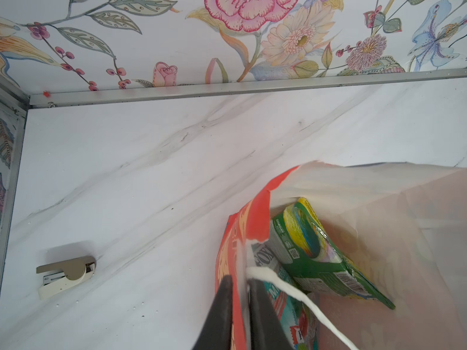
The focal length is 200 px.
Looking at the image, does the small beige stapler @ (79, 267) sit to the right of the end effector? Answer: no
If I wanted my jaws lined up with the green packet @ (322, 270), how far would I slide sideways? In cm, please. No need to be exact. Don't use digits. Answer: right: nine centimetres
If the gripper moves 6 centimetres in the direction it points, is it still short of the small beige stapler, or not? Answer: yes
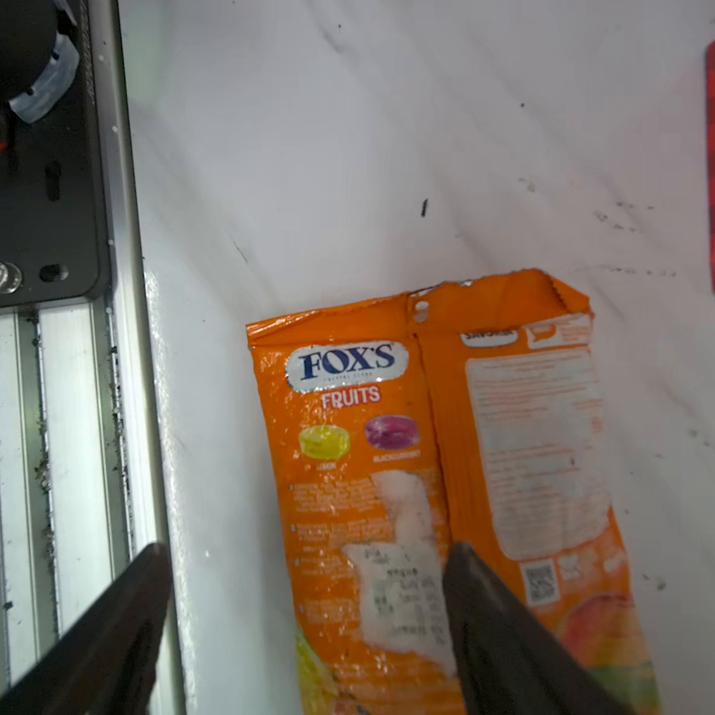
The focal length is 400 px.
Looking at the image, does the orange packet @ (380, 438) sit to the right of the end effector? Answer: yes
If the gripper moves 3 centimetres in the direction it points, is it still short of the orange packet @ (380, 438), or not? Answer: yes
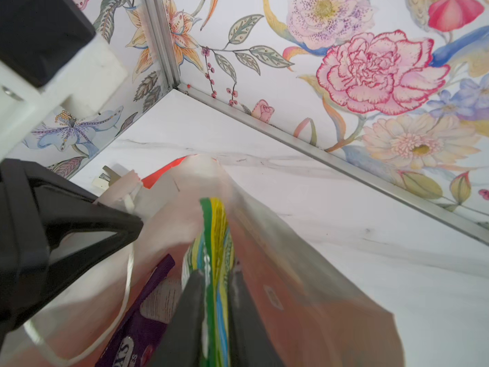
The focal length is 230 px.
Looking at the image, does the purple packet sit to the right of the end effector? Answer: no
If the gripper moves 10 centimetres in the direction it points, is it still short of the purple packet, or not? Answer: no
